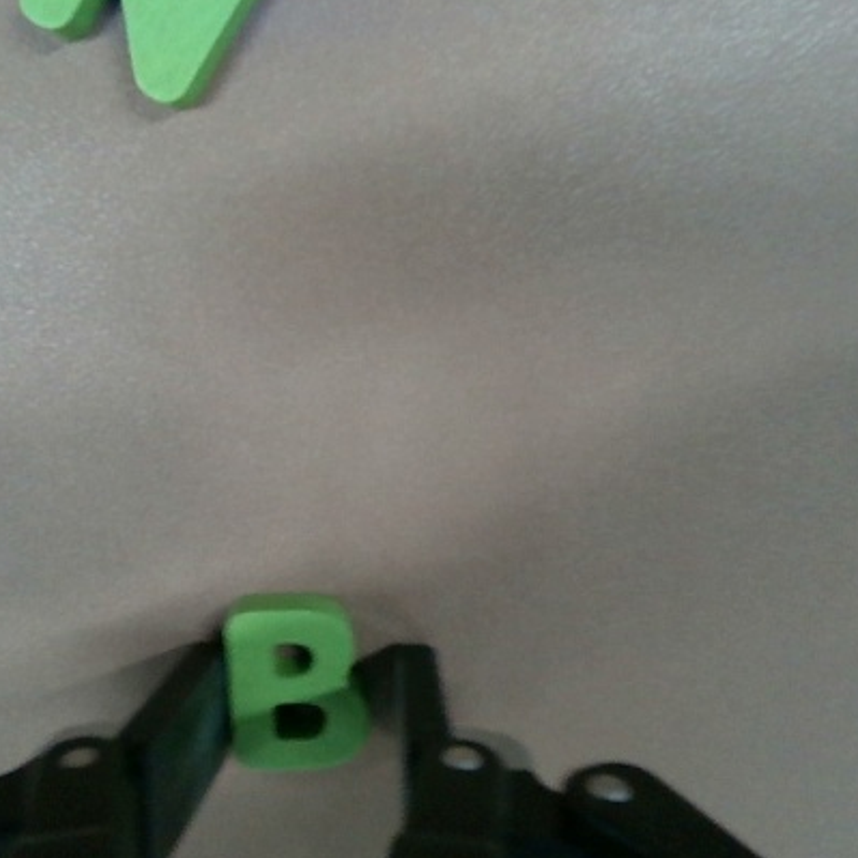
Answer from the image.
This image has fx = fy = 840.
What does the green letter at (297, 710) measure across?
Answer: Around 2.0 cm
What is the true length of the green letter at (297, 710), not its size in pixels?
Answer: Around 3.0 cm
Report the depth value at the green letter at (297, 710).
Answer: Around 14.9 cm
